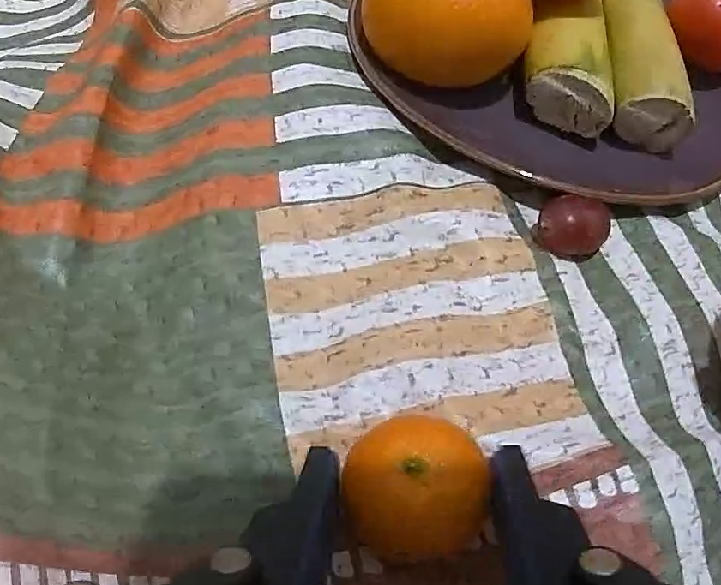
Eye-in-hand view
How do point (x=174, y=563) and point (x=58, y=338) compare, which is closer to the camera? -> point (x=174, y=563)
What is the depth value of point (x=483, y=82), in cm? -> approximately 19.0 cm
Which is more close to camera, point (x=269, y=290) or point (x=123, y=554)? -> point (x=123, y=554)
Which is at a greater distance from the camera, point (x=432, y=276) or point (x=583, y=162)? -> point (x=583, y=162)
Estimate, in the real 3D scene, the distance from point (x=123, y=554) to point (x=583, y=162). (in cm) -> approximately 19.6 cm
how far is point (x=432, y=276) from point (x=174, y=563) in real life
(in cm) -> approximately 10.7 cm
